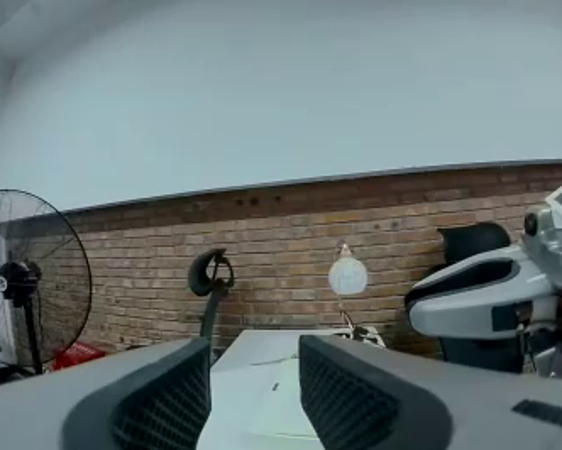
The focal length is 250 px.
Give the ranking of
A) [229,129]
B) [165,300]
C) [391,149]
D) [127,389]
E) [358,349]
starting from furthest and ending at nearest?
[165,300]
[229,129]
[391,149]
[358,349]
[127,389]

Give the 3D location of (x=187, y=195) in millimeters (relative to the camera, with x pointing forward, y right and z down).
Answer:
(1183, -458, -144)

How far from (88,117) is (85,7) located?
112.3cm

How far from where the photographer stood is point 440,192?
1.087 metres

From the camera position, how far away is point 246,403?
583 millimetres

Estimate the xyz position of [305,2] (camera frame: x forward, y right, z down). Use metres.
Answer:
(1.081, 0.154, -1.171)

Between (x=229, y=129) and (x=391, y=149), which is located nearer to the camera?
(x=391, y=149)

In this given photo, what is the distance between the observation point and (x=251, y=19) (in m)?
1.124

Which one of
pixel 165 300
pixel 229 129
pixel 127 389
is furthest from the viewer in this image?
pixel 165 300

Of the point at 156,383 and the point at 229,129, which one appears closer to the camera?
the point at 156,383

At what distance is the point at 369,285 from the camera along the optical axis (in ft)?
3.675

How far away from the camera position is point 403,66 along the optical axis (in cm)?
100.4

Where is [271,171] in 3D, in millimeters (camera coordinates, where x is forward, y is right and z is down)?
(1077, -38, -230)

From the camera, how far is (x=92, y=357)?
3.827 feet

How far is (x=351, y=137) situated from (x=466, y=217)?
65.9cm

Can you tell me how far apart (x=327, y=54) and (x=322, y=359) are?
1.300 m

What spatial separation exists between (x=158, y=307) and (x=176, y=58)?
139.5 centimetres

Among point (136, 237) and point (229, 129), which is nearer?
point (229, 129)

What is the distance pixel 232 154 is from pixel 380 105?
0.687 meters

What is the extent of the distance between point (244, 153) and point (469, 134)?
100.3 centimetres

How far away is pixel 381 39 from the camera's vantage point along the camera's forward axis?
1021mm

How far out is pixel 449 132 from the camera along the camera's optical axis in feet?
3.177

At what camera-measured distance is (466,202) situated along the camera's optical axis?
106.7 centimetres
